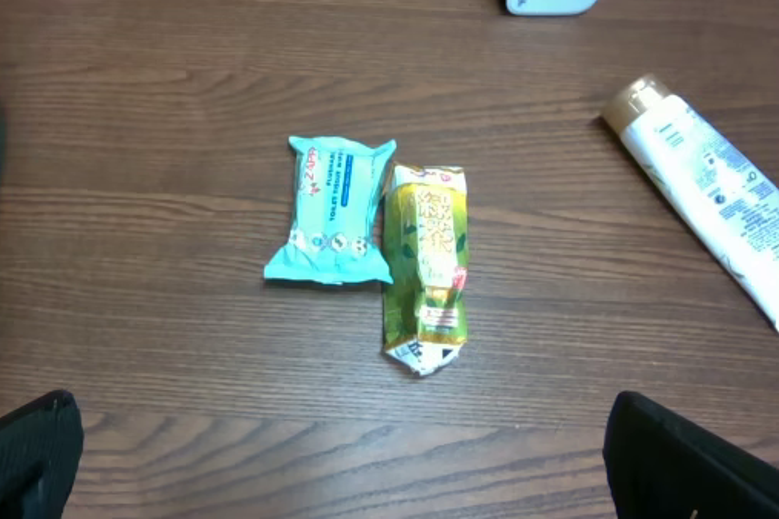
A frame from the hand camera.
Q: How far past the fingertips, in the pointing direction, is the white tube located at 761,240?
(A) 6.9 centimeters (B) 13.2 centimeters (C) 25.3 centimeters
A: (C) 25.3 centimeters
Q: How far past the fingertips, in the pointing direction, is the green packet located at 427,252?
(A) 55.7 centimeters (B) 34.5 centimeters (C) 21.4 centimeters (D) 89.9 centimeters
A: (C) 21.4 centimeters
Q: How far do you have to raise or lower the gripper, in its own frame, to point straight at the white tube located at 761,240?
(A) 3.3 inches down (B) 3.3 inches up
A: (A) 3.3 inches down
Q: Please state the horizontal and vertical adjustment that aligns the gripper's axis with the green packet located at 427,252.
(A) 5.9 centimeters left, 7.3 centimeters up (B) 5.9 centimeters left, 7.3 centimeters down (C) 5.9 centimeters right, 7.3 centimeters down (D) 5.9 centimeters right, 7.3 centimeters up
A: (C) 5.9 centimeters right, 7.3 centimeters down
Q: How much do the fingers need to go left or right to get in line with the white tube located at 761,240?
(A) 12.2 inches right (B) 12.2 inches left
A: (A) 12.2 inches right
